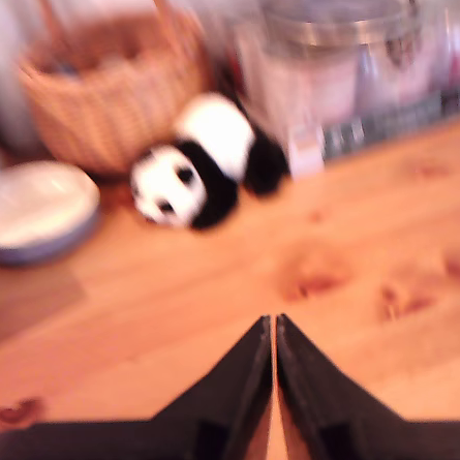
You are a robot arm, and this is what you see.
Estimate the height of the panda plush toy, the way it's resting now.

It stands 7.8 centimeters high.

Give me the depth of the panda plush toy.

Roughly 45.2 centimeters from the viewpoint.

